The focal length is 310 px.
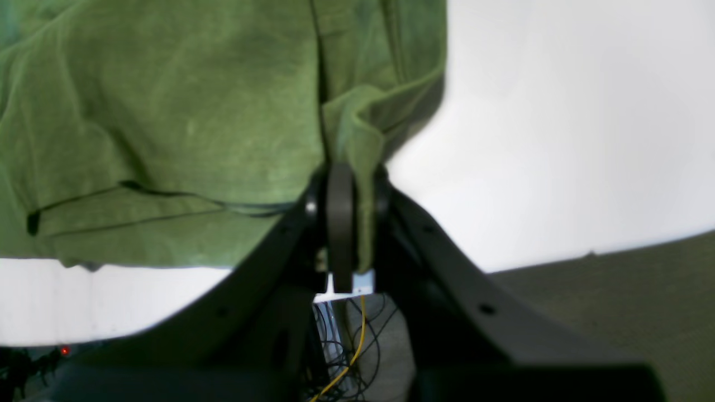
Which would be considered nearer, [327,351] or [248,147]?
[248,147]

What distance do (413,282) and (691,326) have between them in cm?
111.4

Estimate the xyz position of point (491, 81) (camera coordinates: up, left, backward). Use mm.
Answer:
(58, -64, -148)

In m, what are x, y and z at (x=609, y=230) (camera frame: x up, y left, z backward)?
(-0.013, -0.114, -0.137)

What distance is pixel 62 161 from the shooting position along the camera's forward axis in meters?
0.18

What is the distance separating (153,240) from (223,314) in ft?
0.49

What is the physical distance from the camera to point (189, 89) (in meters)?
0.16

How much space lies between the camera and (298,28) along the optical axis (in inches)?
6.10

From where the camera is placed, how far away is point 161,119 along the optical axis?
166mm

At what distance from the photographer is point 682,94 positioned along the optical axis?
0.13m

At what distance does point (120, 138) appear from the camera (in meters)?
0.17

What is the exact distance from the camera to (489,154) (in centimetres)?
14.8

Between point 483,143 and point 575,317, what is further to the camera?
point 575,317

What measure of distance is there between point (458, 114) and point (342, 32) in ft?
0.24

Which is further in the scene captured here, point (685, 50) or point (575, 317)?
point (575, 317)

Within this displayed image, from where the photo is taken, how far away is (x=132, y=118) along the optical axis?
0.562ft

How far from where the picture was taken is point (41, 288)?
0.20m

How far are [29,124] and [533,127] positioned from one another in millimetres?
284

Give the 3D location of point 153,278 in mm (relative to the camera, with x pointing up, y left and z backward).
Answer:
(-45, 121, -180)

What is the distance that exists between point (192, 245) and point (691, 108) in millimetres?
248

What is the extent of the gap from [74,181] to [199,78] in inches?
4.01
